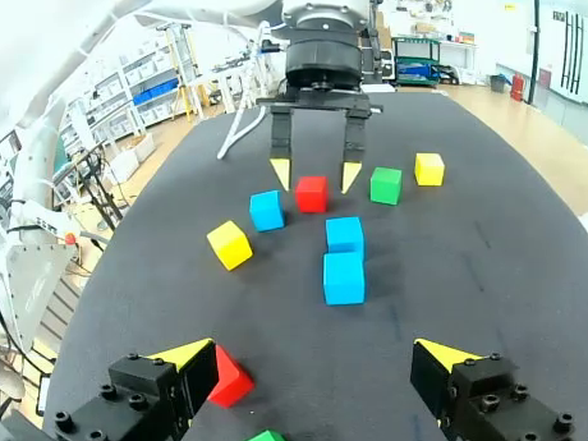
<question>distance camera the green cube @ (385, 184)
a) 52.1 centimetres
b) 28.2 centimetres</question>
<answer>b) 28.2 centimetres</answer>
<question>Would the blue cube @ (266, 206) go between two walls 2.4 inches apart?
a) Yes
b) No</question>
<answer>a) Yes</answer>
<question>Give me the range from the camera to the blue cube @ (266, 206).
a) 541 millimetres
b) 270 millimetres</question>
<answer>b) 270 millimetres</answer>
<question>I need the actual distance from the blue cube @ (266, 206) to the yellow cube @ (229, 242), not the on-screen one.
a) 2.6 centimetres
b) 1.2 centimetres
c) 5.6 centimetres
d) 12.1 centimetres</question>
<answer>c) 5.6 centimetres</answer>
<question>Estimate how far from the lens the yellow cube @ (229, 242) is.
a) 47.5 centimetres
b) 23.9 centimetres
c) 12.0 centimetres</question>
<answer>b) 23.9 centimetres</answer>
